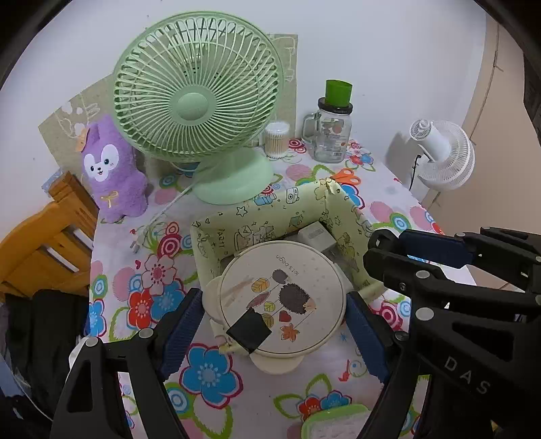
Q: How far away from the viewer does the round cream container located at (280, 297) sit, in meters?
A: 0.109 meters from the camera.
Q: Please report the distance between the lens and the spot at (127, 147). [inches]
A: Somewhere near 11.6 inches.
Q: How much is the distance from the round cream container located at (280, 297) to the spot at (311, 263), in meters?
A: It comes to 0.029 meters.
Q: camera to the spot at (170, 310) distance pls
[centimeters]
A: About 26.7 centimeters.
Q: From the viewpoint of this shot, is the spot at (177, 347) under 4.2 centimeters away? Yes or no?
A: No.
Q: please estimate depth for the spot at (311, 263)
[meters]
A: About 0.123 meters from the camera.
